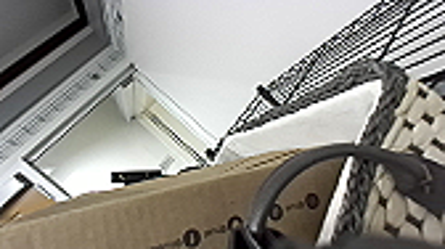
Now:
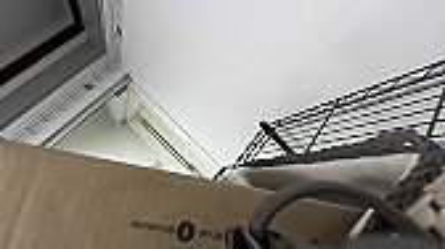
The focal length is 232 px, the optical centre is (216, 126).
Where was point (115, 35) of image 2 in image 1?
[116, 23]
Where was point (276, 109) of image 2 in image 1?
[271, 71]
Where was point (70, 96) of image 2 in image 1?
[76, 88]
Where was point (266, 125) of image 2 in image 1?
[262, 89]
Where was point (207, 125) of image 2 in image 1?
[210, 105]
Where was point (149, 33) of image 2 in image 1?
[146, 13]
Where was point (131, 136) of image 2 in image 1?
[142, 133]
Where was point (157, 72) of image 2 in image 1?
[158, 55]
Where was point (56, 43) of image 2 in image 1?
[62, 38]
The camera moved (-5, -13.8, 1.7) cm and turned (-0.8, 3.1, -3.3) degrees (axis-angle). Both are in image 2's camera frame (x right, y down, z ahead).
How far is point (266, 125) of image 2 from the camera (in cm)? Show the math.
Match in image 1: (262, 89)
Lens distortion: small
With the camera's turn undone = (262, 89) rotated by (0.8, -3.1, 3.3) degrees = (251, 88)
Parallax in y = 88 - 125 = -37 px
Pixels from centre = 88 - 126 = -38 px
Depth = (focal length * move down - pixels from centre * move ahead) / parallax = (232 * (-13.8) - (-38) * 1.7) / (-37) = (-3201.6 - (-64.6)) / (-37) = -3137 / (-37) = 84.8 cm
